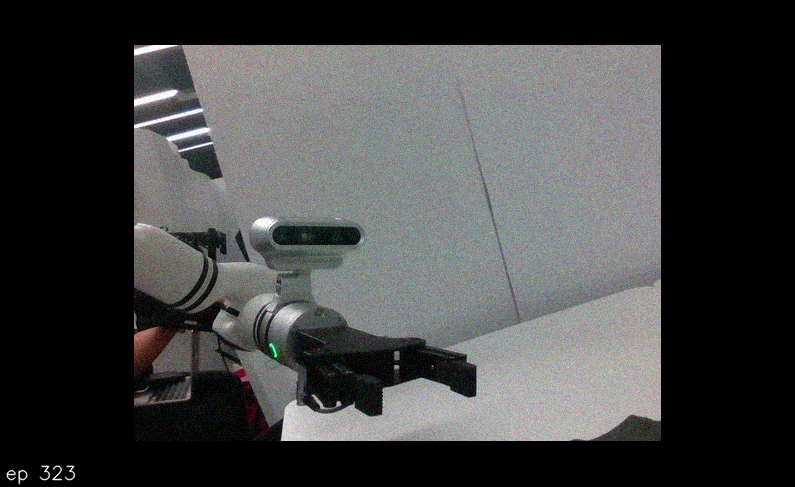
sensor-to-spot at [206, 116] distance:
80.2 cm
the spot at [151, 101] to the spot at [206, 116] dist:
356.6 cm
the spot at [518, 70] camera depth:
86.7 cm
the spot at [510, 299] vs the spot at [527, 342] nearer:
The spot at [527, 342]
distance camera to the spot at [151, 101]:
391.8 cm
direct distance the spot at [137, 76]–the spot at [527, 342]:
390.9 cm
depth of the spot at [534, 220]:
89.5 cm
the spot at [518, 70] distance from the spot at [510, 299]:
38.1 cm
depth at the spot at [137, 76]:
380.4 cm
